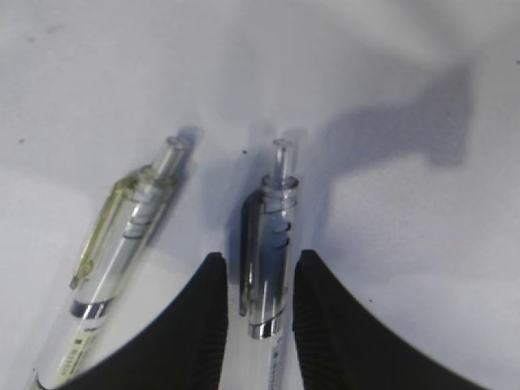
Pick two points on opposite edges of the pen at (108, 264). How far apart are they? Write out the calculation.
Physical size ~ 1.5 cm
Opposite edges: (83, 251), (127, 275)
Apparent size = sqrt((127 - 83)**2 + (275 - 251)**2) = 50 px
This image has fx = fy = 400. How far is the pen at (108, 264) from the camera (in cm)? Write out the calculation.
Depth = focal length * physical size / apparent size = 400 * 1.5 / 50 = 12.0 cm
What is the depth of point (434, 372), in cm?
6.3
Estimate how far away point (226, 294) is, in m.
0.11
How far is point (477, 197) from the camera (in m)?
0.12
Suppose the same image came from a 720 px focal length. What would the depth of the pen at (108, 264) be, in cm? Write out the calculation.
Depth = focal length * physical size / apparent size = 720 * 1.5 / 50 = 21.6 cm
